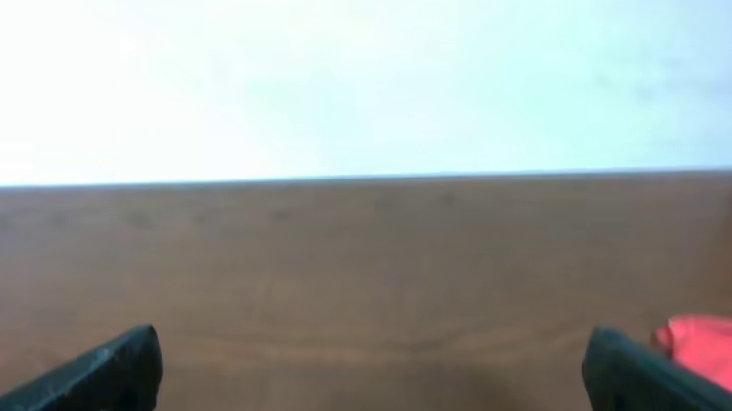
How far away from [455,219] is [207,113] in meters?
0.371

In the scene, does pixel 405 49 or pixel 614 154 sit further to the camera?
pixel 614 154

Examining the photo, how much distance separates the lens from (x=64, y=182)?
661mm

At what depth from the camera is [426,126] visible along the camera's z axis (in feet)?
2.010

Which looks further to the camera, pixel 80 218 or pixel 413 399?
pixel 80 218

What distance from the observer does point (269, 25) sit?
0.548 metres

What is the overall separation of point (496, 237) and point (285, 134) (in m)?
0.323

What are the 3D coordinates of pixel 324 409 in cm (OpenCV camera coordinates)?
(-3.2, 15.5, 32.8)

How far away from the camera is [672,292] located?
419mm

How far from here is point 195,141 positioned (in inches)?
24.60

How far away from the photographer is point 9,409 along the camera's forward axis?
0.061 m

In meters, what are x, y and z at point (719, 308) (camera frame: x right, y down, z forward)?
(0.333, 0.097, 0.399)

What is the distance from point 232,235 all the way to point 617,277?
1.442 ft

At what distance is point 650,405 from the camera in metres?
0.073

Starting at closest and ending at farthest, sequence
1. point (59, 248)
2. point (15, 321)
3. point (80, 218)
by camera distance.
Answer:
point (15, 321) → point (59, 248) → point (80, 218)

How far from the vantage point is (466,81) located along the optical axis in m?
0.582

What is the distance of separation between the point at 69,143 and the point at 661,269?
78.5cm

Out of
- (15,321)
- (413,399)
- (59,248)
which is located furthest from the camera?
(59,248)

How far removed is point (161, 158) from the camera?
639mm

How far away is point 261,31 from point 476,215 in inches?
14.36

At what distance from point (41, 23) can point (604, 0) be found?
717 mm

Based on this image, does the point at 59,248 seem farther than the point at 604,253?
Yes

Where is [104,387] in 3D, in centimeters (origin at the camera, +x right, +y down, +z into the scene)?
(-4.7, 3.3, 7.7)
